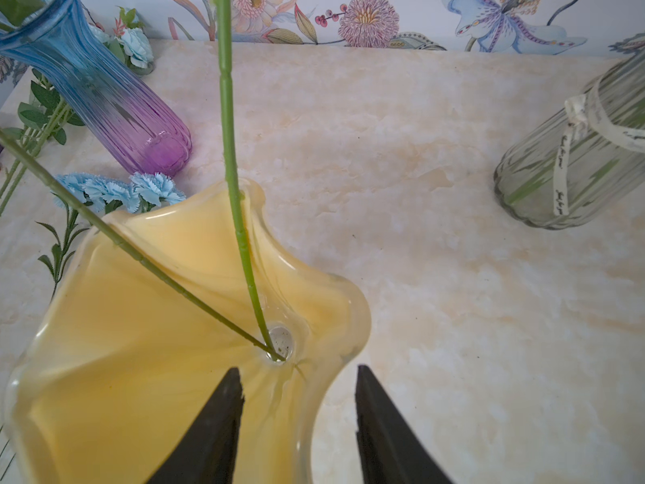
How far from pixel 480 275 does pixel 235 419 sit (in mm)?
319

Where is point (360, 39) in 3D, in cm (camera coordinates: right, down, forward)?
(6.0, -30.8, 43.6)

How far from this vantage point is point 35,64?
0.214 m

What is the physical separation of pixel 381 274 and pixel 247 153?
0.832 feet

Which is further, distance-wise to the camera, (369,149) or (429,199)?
(369,149)

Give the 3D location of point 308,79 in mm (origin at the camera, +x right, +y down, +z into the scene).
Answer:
(-25, -249, 434)

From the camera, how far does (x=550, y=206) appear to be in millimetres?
293

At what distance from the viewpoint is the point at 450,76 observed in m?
0.418

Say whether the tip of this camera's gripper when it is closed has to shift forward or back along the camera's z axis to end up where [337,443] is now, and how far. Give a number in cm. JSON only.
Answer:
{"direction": "forward", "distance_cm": 19.0}

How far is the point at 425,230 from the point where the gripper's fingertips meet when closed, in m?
0.292

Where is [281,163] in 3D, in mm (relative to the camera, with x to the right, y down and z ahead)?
(-62, -108, 389)

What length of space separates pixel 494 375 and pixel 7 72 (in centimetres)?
101.7

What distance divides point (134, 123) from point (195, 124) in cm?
12.1

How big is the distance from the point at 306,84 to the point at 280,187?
0.586ft

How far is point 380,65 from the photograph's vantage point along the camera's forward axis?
1.419ft

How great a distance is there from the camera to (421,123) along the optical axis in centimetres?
39.5

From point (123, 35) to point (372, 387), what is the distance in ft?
1.988

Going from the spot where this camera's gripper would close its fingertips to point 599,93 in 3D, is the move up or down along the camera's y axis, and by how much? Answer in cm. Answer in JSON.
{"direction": "up", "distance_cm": 15.6}

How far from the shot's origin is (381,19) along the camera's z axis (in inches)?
15.93

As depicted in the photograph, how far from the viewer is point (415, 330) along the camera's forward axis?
12.41 inches

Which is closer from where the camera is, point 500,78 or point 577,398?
point 577,398

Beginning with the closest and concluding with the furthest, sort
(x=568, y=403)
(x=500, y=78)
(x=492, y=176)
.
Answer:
1. (x=568, y=403)
2. (x=492, y=176)
3. (x=500, y=78)

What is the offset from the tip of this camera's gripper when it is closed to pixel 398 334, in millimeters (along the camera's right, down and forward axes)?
(92, 48, 218)

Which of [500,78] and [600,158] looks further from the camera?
[500,78]

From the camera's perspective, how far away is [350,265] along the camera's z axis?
340mm

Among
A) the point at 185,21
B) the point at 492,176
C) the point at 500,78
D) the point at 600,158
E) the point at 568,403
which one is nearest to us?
the point at 600,158

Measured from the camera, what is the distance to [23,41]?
0.191 meters
